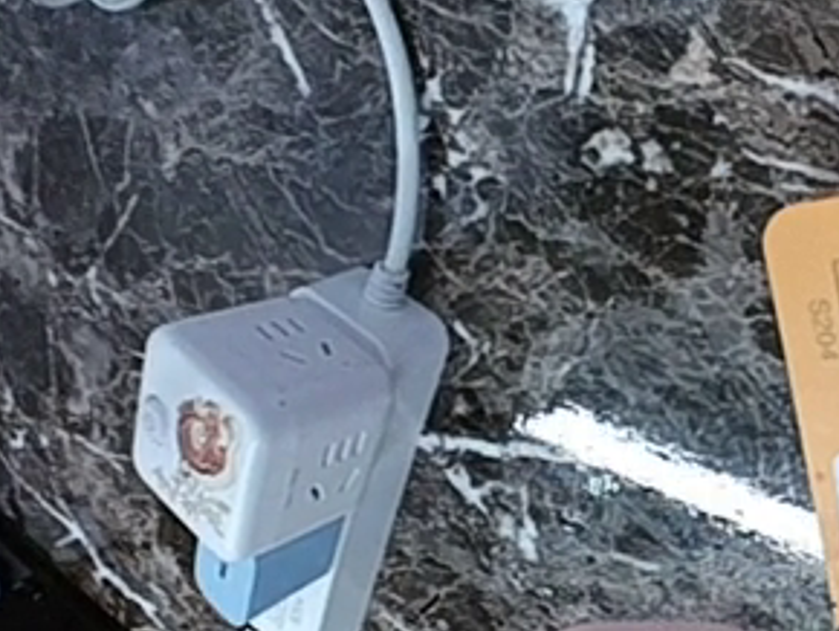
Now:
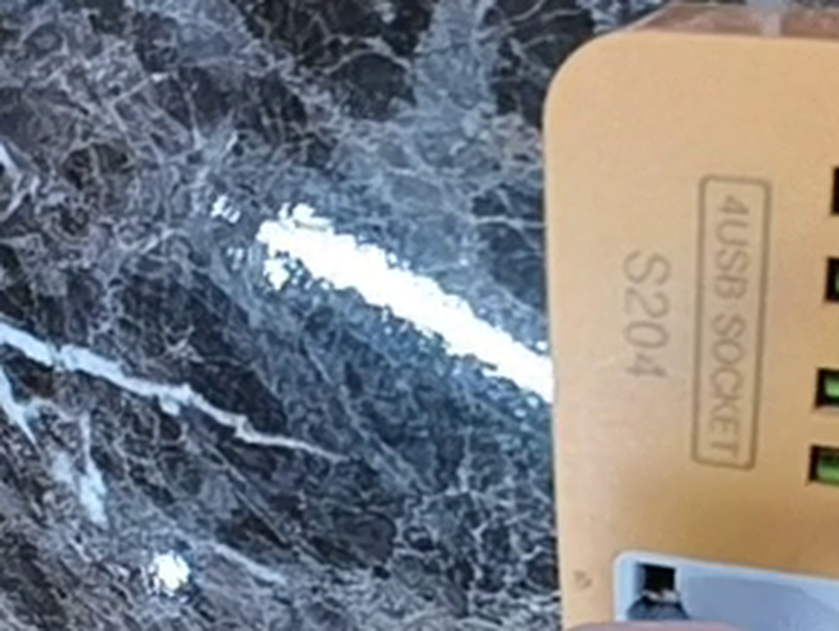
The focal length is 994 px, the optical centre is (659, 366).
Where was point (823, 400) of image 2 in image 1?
out of view
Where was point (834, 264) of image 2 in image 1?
out of view
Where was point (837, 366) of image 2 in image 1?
out of view
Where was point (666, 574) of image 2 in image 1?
out of view
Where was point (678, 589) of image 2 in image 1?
out of view
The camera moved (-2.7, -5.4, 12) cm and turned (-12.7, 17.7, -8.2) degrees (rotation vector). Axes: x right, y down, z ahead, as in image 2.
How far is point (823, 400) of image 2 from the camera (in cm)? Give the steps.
Match in image 1: out of view, so can't triangulate
Estimated depth ≈ 10.8 cm
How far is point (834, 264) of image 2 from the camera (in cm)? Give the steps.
Match in image 1: out of view, so can't triangulate
Estimated depth ≈ 10.2 cm
